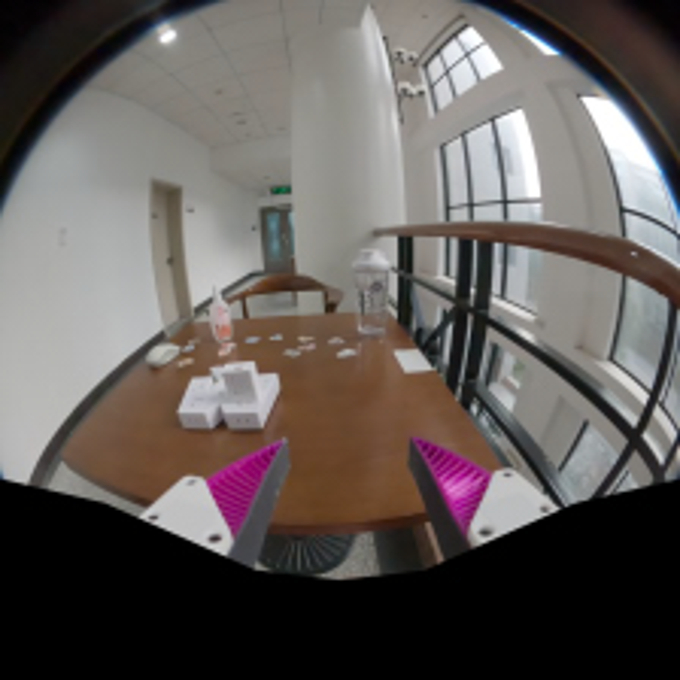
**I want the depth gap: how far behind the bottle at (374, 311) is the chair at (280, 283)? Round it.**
73 centimetres

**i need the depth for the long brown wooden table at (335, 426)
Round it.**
36 centimetres

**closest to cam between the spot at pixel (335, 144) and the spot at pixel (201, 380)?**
The spot at pixel (201, 380)

